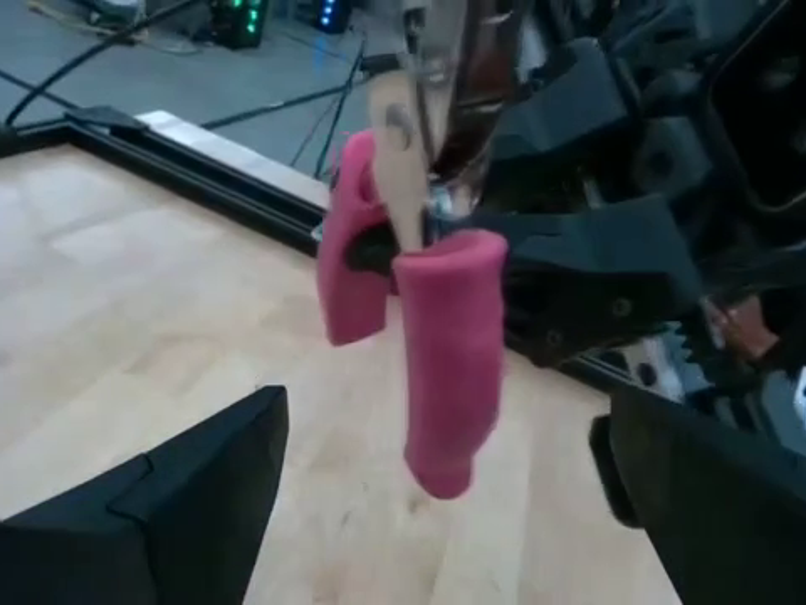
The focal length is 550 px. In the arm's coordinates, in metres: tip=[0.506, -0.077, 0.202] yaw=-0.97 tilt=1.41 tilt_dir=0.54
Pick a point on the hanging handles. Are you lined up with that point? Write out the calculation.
Hanging handles: pixel (450, 370)
Spot straight below the gripper: (444, 403)
Error right in the picture ≈ -0.002 m
Error up in the picture ≈ -0.001 m
Picture right, in the arm's axes = (cos(yaw), sin(yaw)) = (cos(-0.97), sin(-0.97)) = (0.565, -0.825)
Picture up, in the arm's axes = (-sin(yaw), cos(yaw)) = (0.825, 0.565)
Move = error right × picture right + error up × picture up = -0.002 × (0.565, -0.825) + (-0.001) × (0.825, 0.565) = (-0.002, 0.001) m
Goal = tip + move = (0.506, -0.077) + (-0.002, 0.001) = (0.504, -0.076) m
Distance to move = √((-0.002)² + 0.001²) = 0.002 m
Lined up (within 0.02 m)? 0.002 < 0.02, so yes
